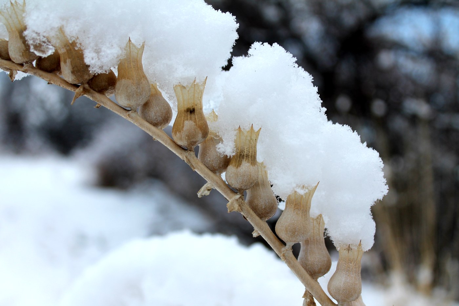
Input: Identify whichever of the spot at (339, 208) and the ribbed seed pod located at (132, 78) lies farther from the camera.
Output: It would be the spot at (339, 208).
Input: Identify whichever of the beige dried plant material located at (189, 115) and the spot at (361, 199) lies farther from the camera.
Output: It would be the spot at (361, 199).
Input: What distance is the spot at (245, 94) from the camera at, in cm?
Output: 20.5 centimetres.
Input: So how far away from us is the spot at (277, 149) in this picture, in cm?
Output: The camera is 21.1 centimetres from the spot at (277, 149).
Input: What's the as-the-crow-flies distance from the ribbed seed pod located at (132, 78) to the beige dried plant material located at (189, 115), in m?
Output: Looks like 0.022 metres.
